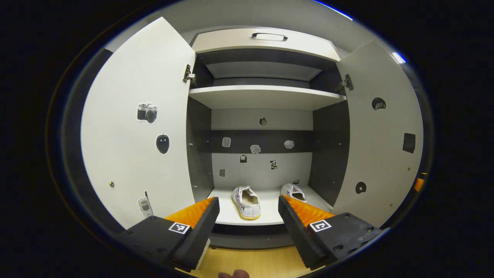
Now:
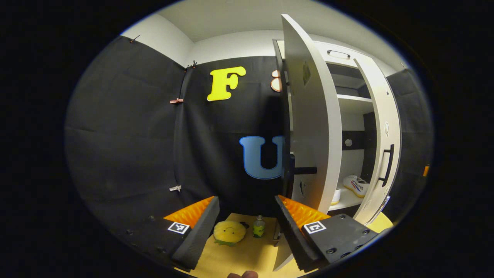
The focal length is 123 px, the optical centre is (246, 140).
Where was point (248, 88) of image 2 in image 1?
hidden
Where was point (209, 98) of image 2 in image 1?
hidden
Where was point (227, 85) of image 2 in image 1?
hidden
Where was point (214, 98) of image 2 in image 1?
hidden
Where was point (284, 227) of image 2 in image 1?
on the gripper
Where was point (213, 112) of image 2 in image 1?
hidden
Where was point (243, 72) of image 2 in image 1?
hidden
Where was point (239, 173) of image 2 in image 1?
hidden
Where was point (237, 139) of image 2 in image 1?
hidden
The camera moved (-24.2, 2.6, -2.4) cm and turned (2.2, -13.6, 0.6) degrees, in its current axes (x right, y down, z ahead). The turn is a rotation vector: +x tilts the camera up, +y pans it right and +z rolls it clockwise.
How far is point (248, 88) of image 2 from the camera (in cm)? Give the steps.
In image 1: hidden, so can't triangulate
Estimated depth ≈ 82.9 cm
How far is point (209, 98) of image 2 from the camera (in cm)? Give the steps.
In image 1: hidden, so can't triangulate
Estimated depth ≈ 86.7 cm
